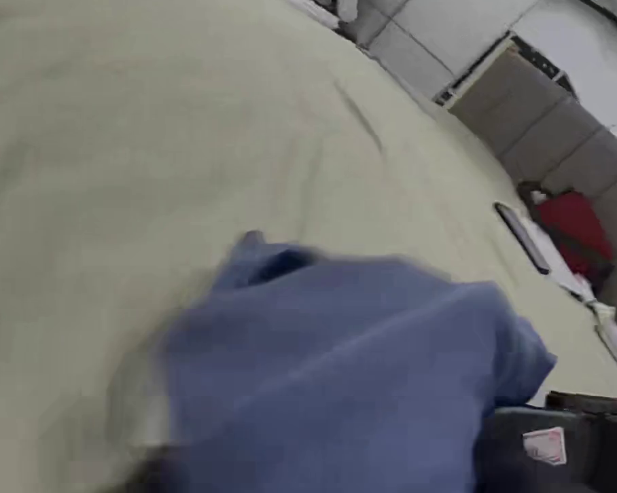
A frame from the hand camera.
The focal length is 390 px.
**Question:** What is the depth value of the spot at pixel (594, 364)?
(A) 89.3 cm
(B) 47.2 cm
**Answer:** B

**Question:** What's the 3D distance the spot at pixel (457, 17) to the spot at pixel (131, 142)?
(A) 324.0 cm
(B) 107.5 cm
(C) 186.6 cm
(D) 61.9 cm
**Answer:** A

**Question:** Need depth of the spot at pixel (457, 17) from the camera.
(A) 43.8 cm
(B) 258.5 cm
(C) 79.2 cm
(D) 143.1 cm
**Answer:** B

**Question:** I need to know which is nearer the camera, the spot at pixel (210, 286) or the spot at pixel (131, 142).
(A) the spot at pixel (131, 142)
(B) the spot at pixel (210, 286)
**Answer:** B

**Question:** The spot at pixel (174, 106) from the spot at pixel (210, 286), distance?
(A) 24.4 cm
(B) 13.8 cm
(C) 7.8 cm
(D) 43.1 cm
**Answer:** B

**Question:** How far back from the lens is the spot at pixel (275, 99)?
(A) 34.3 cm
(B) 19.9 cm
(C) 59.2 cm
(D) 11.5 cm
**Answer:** A

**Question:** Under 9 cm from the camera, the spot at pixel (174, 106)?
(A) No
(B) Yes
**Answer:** A

